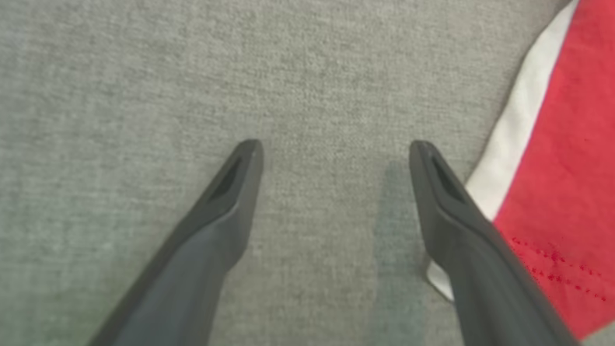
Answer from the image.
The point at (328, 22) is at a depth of 11cm.
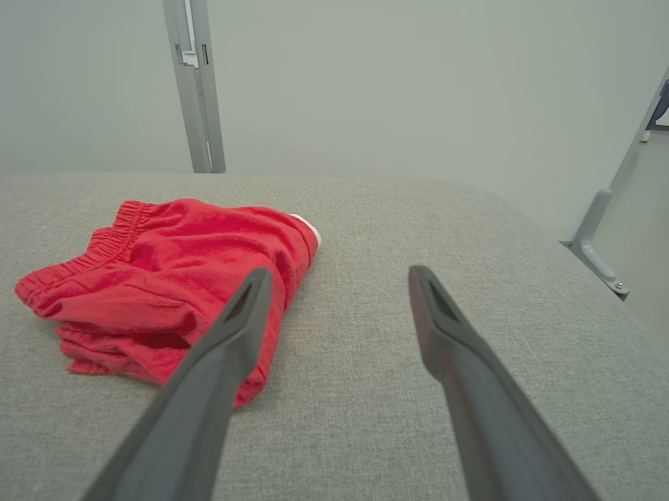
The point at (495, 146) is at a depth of 79cm.
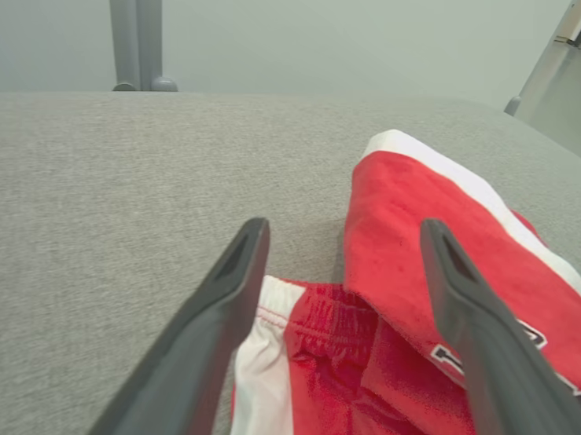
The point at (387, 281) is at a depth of 14cm.
